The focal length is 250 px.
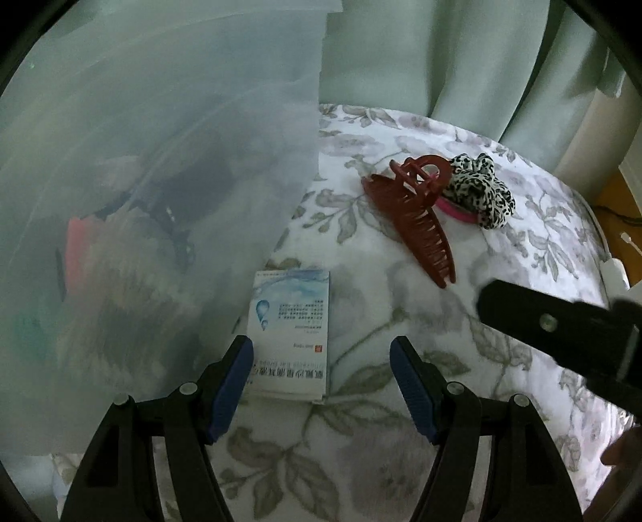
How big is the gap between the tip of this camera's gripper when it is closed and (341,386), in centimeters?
3.2

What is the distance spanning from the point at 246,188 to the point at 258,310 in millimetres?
66

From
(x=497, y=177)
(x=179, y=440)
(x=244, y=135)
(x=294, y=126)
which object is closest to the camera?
(x=179, y=440)

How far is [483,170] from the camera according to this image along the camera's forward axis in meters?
0.18

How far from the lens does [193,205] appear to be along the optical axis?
3.28 inches

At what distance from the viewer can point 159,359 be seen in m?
0.09

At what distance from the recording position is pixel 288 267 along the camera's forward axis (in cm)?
17.4

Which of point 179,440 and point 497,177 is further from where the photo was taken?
point 497,177

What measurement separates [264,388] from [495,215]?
20.3cm

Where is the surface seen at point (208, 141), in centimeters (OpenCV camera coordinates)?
(-4.0, -4.8, 7.2)

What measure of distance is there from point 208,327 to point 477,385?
168mm

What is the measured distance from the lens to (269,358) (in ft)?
0.39

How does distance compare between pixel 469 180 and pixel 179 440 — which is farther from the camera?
pixel 469 180

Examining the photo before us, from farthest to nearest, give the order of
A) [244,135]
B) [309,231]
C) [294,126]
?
[309,231]
[294,126]
[244,135]

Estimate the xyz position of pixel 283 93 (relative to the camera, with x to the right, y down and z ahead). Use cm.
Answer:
(-1.9, -9.6, 10.3)

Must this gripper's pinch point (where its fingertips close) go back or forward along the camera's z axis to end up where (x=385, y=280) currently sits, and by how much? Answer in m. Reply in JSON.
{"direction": "forward", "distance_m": 0.034}

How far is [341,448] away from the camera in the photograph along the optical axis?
113mm

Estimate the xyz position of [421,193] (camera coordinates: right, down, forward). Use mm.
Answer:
(67, -54, 145)

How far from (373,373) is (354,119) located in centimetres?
30.9

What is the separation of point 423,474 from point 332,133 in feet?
1.10

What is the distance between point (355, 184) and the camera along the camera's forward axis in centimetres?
21.5

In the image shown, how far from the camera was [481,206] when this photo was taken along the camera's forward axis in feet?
0.52

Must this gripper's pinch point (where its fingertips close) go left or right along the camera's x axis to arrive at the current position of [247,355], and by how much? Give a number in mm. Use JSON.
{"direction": "left", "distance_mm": 33}

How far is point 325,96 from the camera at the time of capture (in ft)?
0.92

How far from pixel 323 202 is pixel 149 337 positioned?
0.17 m

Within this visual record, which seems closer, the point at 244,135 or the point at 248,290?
the point at 244,135

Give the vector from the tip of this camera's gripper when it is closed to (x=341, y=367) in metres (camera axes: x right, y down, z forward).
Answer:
(0.013, 0.019, 0.007)
